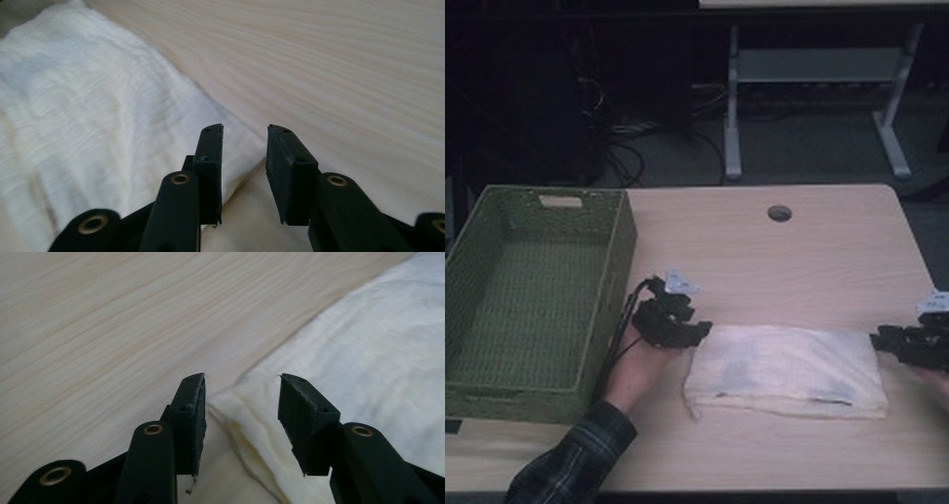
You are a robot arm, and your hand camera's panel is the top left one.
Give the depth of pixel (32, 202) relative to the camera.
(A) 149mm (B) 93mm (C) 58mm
(A)
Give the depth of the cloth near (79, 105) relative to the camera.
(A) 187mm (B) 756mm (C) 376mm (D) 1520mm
(A)
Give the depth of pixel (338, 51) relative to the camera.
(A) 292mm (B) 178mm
(B)
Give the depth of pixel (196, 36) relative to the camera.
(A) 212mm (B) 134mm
(A)
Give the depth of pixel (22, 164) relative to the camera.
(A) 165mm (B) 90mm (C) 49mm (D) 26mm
(A)
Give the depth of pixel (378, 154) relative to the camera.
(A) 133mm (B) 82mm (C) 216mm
(A)
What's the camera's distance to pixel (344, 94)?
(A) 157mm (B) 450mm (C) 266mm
(A)
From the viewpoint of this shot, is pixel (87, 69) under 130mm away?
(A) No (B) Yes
(A)
